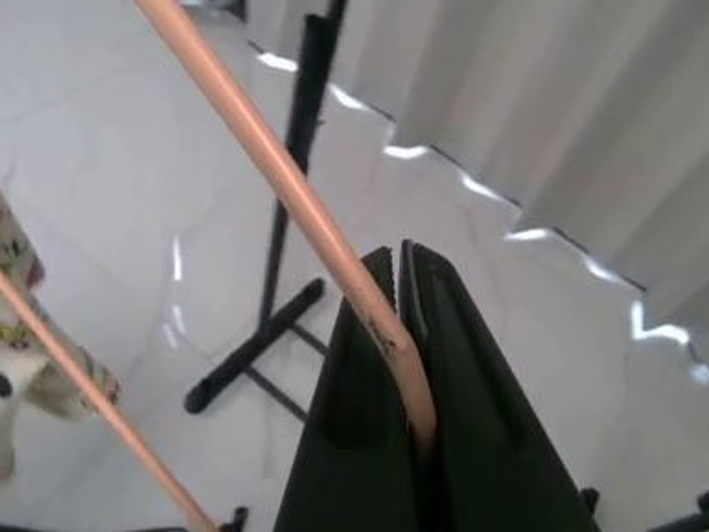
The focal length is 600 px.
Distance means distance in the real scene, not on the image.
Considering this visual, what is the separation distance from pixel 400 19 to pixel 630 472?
1.192 meters

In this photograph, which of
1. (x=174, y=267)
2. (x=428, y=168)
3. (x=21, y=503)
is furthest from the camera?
(x=428, y=168)

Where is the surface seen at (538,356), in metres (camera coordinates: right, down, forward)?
(0.434, 0.213, 1.400)

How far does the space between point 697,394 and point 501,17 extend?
1.010m

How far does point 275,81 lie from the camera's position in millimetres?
1740

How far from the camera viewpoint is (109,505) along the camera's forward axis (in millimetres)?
1003

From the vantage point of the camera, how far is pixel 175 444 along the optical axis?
1.093 meters

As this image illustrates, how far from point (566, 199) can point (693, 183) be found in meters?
0.294

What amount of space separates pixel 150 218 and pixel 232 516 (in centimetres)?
69.7

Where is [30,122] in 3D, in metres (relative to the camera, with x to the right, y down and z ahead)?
(-0.799, -0.354, 1.453)

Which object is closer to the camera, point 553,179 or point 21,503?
point 21,503

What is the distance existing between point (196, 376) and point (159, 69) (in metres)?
0.929

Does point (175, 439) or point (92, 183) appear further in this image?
point (92, 183)

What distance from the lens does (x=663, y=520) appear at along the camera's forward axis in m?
1.230

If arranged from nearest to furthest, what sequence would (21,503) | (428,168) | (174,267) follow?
(21,503)
(174,267)
(428,168)

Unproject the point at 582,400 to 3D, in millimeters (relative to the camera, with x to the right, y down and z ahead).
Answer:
(524, 308, 1358)

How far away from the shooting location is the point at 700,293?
138.3 cm

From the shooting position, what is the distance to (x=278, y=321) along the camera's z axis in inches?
49.34

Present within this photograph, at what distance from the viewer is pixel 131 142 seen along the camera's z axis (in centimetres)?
148.6

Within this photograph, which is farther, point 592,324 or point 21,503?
point 592,324

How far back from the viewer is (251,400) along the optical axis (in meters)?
1.176

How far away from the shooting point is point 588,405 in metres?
1.352

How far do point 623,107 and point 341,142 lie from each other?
718 millimetres
